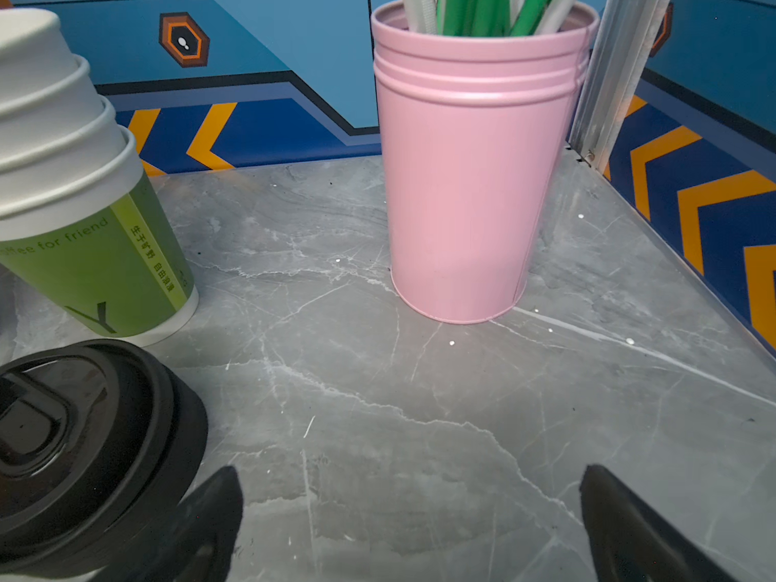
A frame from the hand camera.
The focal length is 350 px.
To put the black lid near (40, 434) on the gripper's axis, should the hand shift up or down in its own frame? down
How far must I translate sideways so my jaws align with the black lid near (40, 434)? 153 millimetres to the left
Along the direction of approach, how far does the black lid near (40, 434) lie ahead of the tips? 37 millimetres
